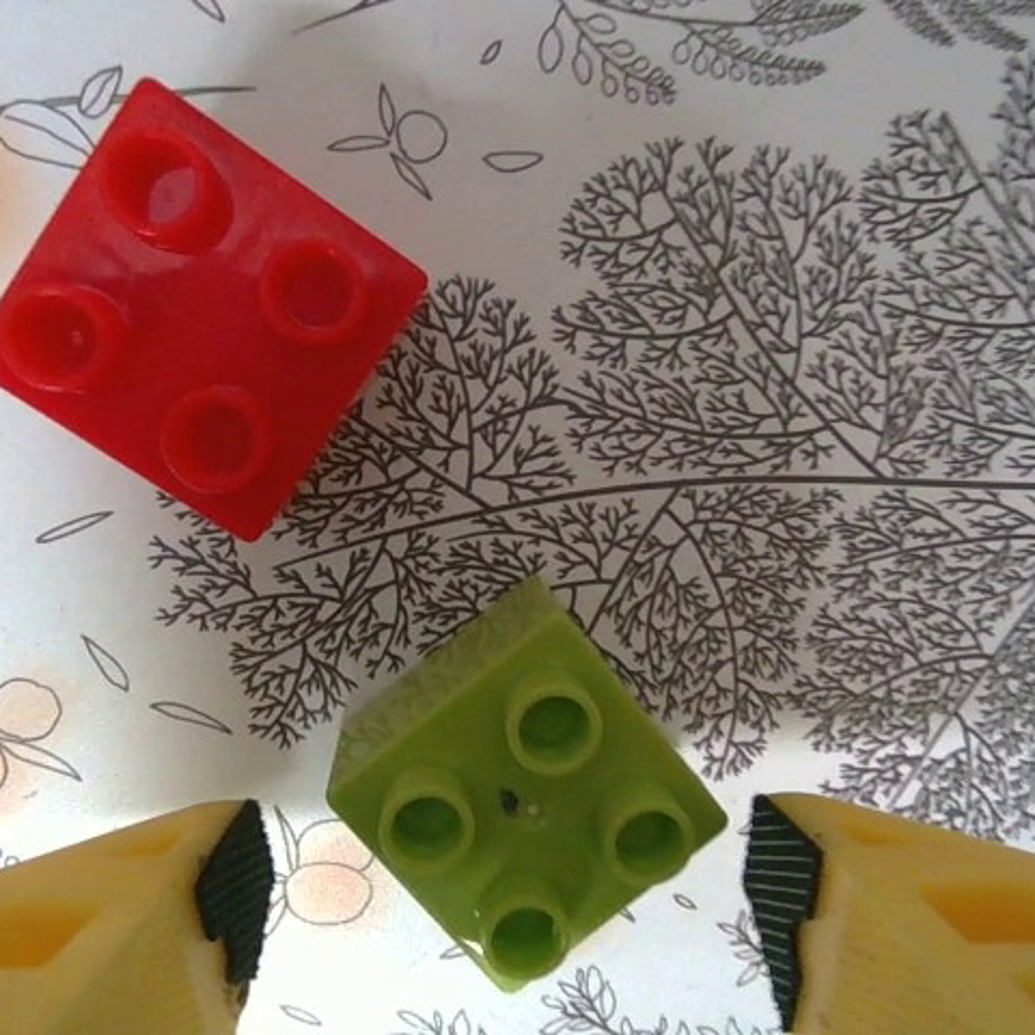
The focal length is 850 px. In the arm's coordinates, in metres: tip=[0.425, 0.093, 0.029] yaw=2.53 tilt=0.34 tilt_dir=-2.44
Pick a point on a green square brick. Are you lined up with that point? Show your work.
Green square brick: at (529, 788)
Spot straight below the gripper: (510, 837)
Offset right in the image: about 0.001 m
Offset up in the image: about 0.007 m
Image right, in the arm's axes = (cos(yaw), sin(yaw)) = (cos(2.53), sin(2.53)) = (-0.819, 0.574)
Image up, in the arm's axes = (-sin(yaw), cos(yaw)) = (-0.574, -0.819)
Move = offset right * image right + offset up * image up = 0.001 * (-0.819, 0.574) + 0.007 * (-0.574, -0.819) = (-0.005, -0.005) m
Target = tip + move = (0.425, 0.093) + (-0.005, -0.005) = (0.420, 0.088) m
Length of the move = sqrt((-0.005)^2 + (-0.005)^2) = 0.007 m
Lined up (within 0.02 m)? 0.007 < 0.02, so yes
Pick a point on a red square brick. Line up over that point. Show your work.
Red square brick: at (197, 326)
Spot straight below the gripper: (510, 837)
Offset right in the image: about -0.029 m
Offset up in the image: about 0.055 m
Image right, in the arm's axes = (cos(yaw), sin(yaw)) = (cos(2.53), sin(2.53)) = (-0.819, 0.574)
Image up, in the arm's axes = (-sin(yaw), cos(yaw)) = (-0.574, -0.819)
Move = offset right * image right + offset up * image up = -0.029 * (-0.819, 0.574) + 0.055 * (-0.574, -0.819) = (-0.008, -0.062) m
Target = tip + move = (0.425, 0.093) + (-0.008, -0.062) = (0.417, 0.031) m
Length of the move = sqrt((-0.008)^2 + (-0.062)^2) = 0.063 m
Lined up to begin with (within 0.02 m)? 0.063 >= 0.02, so no
